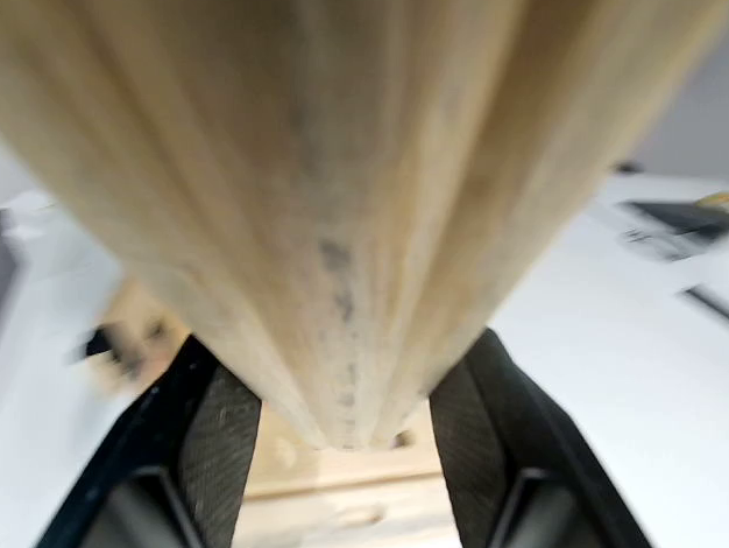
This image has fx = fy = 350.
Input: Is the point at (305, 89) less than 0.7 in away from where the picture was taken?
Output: No
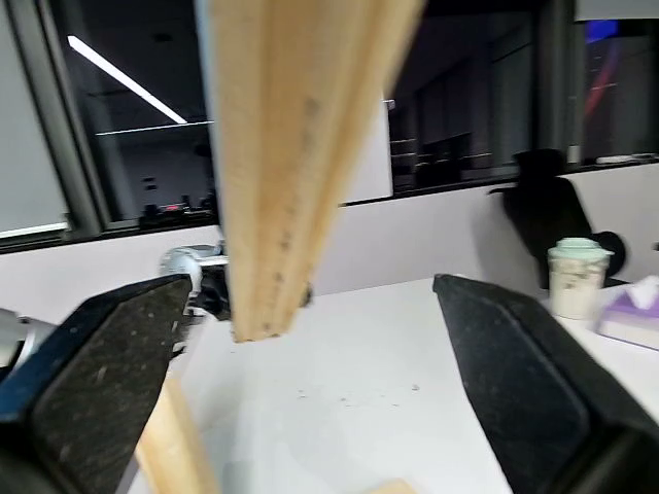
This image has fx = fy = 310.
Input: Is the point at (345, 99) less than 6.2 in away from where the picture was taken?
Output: Yes
